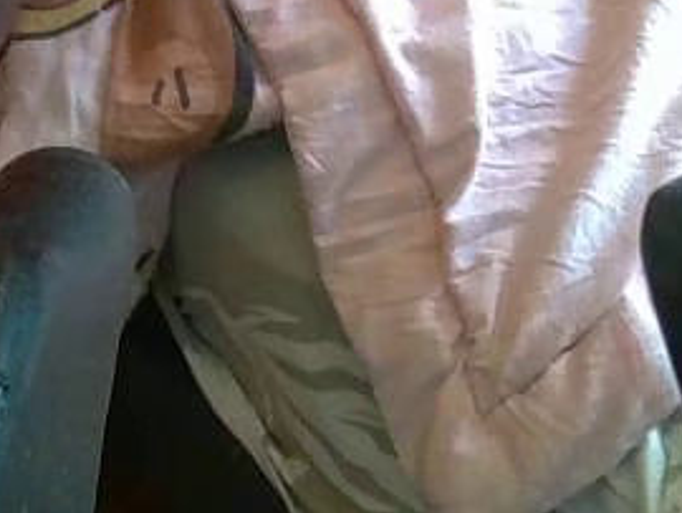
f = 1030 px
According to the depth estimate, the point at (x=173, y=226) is 52.0 centimeters from the camera.
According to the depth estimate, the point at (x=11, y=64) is 44.7 centimeters from the camera.
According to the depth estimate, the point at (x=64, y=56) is 43.9 centimeters from the camera.
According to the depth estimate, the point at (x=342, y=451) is 52.7 centimeters from the camera.
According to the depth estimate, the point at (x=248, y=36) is 44.4 centimeters from the camera.
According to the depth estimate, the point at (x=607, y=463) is 41.6 centimeters from the camera.
